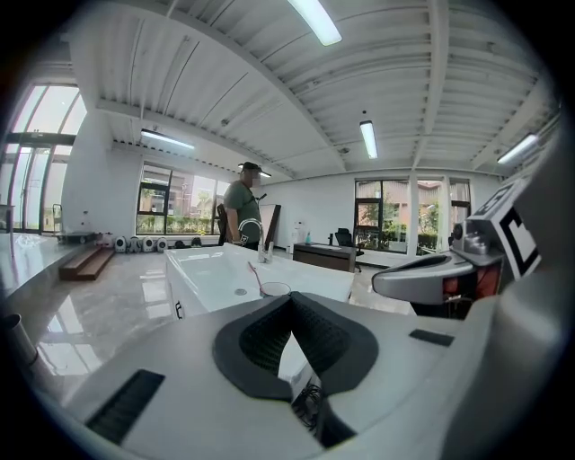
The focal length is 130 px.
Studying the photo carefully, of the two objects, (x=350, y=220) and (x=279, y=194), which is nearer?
(x=350, y=220)

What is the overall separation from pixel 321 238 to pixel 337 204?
1137mm

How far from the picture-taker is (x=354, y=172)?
11.606ft

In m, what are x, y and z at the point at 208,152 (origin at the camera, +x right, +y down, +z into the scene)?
(-2.075, -1.994, 2.940)

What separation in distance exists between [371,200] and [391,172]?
3.149 feet

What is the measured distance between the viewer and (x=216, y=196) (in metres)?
4.289

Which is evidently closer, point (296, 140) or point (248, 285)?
point (248, 285)

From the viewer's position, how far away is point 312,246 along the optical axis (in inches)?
66.81

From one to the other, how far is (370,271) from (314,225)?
2.093 meters

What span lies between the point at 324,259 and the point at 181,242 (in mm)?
3894

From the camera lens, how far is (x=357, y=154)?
2.747 meters

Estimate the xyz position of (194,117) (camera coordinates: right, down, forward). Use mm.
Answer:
(-1627, -1931, 1650)

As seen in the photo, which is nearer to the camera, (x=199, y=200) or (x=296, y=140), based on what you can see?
(x=296, y=140)

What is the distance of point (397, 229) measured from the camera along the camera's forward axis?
3043 millimetres

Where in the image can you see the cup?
(274, 288)

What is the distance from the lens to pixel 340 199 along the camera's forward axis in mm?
3785

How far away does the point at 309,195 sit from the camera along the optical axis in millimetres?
4307

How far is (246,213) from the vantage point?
133.9 cm
